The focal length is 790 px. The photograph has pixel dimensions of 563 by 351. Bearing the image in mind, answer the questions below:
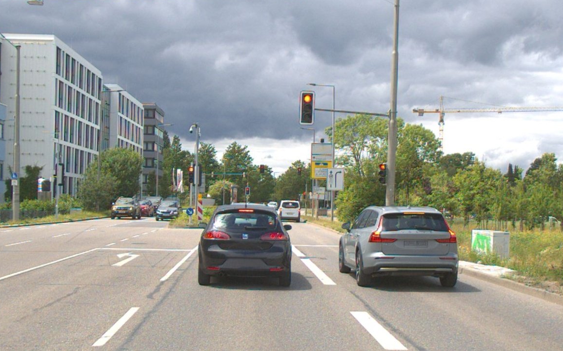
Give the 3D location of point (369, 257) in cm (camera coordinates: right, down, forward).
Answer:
(160, 143, 1432)

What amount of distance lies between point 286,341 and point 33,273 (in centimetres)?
900

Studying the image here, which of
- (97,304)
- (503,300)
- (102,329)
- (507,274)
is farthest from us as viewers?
(507,274)

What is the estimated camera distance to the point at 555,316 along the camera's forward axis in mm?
11039

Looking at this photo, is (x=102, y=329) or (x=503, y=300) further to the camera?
(x=503, y=300)

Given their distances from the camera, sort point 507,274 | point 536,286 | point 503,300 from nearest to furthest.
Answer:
point 503,300, point 536,286, point 507,274

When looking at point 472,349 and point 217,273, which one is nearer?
point 472,349

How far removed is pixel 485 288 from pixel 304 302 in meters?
4.11

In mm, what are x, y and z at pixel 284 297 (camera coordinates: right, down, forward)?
(44, 1914, 12910)

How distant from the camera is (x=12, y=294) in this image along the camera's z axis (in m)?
12.4

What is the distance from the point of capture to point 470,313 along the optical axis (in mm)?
11186

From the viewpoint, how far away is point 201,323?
9.95 meters

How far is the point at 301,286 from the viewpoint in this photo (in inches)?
576

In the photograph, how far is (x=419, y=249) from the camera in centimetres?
1402

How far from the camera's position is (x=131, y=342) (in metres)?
8.57

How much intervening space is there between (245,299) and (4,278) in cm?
515

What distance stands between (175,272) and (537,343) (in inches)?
370

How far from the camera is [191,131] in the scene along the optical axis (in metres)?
51.4

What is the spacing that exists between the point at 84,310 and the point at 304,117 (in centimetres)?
2396

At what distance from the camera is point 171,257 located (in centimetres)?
2112

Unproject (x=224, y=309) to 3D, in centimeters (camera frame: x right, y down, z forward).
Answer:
(-83, 184, 1128)

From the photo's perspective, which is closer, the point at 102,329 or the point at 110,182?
the point at 102,329

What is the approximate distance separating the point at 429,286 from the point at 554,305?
302 cm
